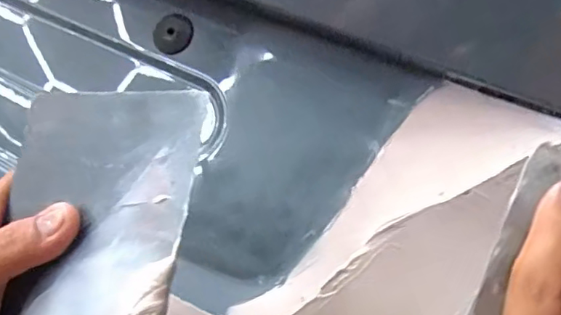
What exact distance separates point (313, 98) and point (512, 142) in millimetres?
124

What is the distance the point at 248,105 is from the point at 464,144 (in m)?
0.144

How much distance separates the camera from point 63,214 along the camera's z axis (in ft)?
0.795

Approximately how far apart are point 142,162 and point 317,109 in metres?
0.166

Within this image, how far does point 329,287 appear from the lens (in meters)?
0.349

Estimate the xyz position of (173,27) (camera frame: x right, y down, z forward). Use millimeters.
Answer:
(-78, -94, 411)

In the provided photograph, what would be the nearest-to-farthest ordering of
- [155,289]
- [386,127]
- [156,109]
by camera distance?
[155,289], [156,109], [386,127]

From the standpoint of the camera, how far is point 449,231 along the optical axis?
1.083 feet

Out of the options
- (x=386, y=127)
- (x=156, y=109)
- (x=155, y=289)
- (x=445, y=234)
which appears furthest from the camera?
(x=386, y=127)

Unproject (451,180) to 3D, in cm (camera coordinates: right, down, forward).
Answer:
(9.3, 1.3, 33.2)

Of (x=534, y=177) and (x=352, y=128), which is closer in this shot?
(x=534, y=177)

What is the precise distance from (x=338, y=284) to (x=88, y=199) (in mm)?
165

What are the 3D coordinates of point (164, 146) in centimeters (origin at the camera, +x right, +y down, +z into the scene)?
(-5.0, -0.4, 24.2)

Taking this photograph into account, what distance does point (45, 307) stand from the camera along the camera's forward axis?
0.247 m

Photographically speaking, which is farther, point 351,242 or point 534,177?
point 351,242

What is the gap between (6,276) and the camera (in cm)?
23.6

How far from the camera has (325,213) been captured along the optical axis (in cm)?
36.8

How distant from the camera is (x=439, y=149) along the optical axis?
34.4 centimetres

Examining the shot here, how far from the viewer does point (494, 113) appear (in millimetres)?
333

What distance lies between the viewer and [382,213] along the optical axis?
34.7 centimetres

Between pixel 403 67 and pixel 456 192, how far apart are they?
3.48 inches

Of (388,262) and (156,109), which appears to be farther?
(388,262)

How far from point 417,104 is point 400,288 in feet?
0.362
